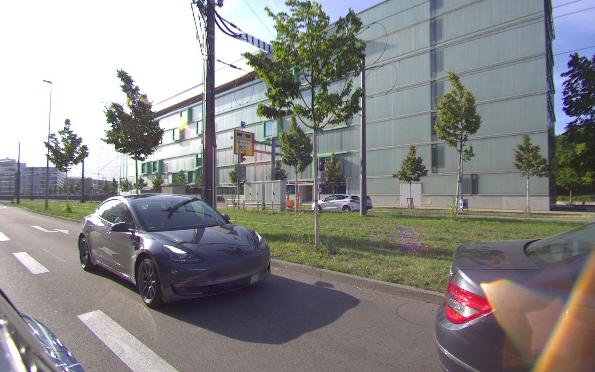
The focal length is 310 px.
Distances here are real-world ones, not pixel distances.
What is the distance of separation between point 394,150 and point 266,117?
34828 millimetres

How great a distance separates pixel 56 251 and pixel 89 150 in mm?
17327

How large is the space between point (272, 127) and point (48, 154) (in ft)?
110

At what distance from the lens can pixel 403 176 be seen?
31900 millimetres

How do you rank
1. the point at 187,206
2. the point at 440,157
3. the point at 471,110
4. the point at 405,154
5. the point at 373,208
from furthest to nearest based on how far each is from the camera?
the point at 405,154 → the point at 440,157 → the point at 373,208 → the point at 471,110 → the point at 187,206

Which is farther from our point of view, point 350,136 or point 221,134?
point 221,134

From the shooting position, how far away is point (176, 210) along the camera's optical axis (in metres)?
5.92

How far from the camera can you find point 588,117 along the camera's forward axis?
3117 cm

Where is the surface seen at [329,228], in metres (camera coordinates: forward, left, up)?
(12.51, -1.47, -1.70)

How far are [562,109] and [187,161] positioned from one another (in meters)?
66.9

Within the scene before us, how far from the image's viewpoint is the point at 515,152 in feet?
86.1

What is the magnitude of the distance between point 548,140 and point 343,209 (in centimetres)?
2174

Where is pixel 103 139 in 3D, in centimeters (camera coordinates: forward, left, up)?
(1303, 798, 185)

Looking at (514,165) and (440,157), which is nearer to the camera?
(514,165)

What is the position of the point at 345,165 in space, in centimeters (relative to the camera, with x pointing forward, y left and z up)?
(4370, -738, 266)

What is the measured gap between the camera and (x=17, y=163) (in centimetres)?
4698

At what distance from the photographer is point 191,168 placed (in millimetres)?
71785

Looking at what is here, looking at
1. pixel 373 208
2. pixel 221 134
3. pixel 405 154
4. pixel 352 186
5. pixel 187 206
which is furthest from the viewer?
pixel 221 134

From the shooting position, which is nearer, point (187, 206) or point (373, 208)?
point (187, 206)

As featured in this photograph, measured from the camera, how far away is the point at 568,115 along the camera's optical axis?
2997cm

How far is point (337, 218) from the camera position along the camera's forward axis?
17.6m

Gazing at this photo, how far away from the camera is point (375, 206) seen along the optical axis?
2244 cm

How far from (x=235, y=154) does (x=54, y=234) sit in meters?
19.1
